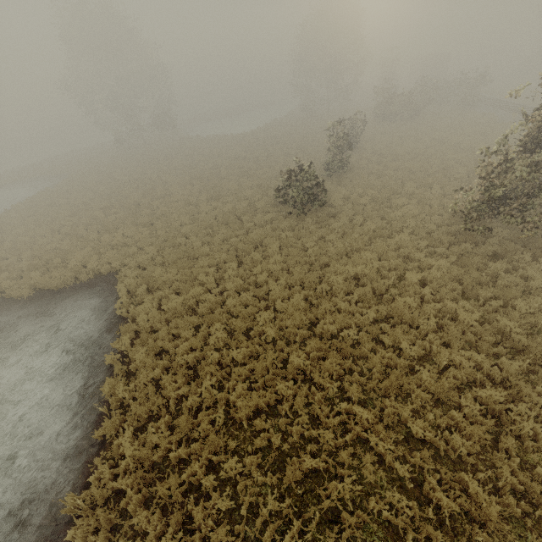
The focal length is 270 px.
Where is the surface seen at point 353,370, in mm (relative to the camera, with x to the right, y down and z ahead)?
(2468, 2975, 8102)

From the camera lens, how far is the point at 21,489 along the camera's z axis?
6941mm

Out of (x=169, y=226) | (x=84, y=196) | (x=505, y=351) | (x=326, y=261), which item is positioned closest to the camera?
(x=505, y=351)

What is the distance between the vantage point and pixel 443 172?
17.8 m

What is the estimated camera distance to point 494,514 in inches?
188

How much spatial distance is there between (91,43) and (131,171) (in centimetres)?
2035

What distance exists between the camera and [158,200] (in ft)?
72.7

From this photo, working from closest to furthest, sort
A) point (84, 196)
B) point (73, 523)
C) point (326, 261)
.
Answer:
point (73, 523) < point (326, 261) < point (84, 196)

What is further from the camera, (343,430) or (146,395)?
(146,395)

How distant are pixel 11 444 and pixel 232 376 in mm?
6763

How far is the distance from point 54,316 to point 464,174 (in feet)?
79.0

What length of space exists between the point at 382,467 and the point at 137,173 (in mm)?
34526

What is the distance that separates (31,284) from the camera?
1434 cm

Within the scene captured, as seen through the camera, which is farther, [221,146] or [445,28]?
[445,28]

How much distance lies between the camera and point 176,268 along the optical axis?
1348 centimetres

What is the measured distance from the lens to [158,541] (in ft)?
18.3

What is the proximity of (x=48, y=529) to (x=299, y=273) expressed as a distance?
9.94 m

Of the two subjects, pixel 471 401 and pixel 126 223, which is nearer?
pixel 471 401

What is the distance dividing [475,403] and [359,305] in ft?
13.9

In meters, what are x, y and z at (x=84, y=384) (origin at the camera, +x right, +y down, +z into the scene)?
(-6.33, 3.83, 9.19)

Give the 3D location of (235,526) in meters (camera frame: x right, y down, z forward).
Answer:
(-0.71, 5.13, 5.45)
